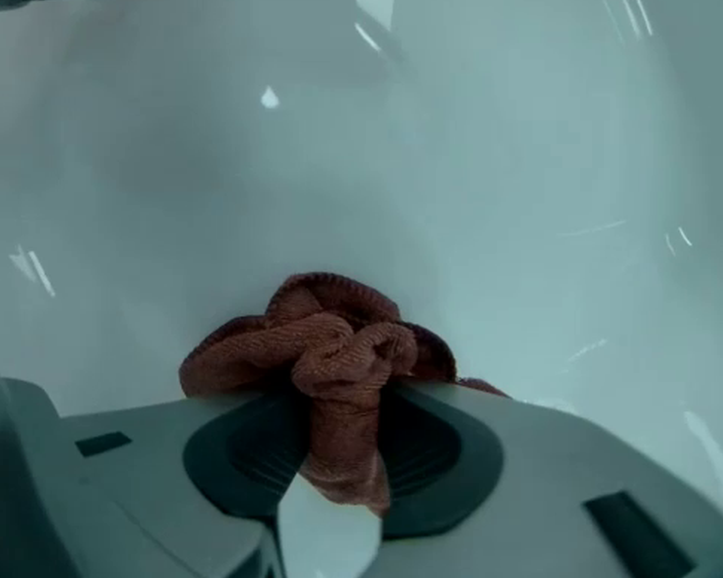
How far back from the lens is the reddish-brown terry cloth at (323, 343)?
8.5 cm.
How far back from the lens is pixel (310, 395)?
9.1 cm.
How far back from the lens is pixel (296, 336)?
8.7 cm.
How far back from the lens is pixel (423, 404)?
7.1 cm.
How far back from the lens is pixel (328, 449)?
9.2 cm.
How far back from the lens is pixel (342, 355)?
8.1 cm.
